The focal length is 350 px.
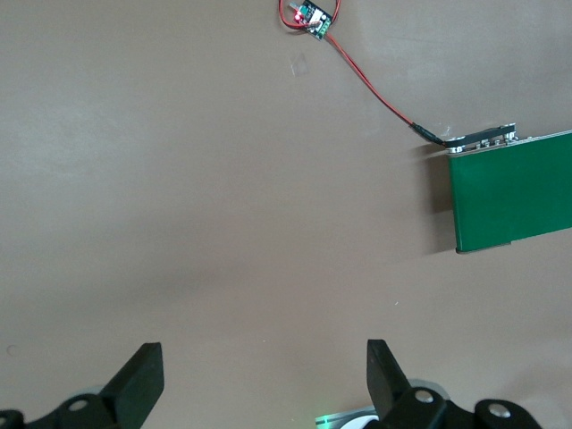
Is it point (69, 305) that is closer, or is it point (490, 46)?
point (490, 46)

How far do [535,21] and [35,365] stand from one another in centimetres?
100.3

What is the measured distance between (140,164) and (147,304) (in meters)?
0.241

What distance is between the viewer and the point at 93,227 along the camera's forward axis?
0.560m

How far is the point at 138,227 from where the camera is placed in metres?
0.564

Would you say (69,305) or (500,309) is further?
(500,309)

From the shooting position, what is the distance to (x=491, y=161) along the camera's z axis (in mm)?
503

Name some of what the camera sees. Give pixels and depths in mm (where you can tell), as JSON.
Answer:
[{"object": "small circuit board", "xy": [312, 18], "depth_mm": 498}, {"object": "red wire", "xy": [371, 86]}]

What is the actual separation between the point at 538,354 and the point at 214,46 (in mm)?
807

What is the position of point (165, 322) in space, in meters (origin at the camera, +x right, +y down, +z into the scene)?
(-0.216, 0.183, 0.607)

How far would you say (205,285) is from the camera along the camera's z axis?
0.595m

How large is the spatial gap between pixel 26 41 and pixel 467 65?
2.147 ft

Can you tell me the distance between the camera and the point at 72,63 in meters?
0.501

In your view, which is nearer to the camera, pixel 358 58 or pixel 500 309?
pixel 358 58

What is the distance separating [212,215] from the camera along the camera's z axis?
567mm

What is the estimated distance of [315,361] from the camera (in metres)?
0.644

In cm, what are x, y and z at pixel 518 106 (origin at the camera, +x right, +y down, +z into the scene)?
(37.1, -18.0, 55.4)

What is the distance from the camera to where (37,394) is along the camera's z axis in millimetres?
624
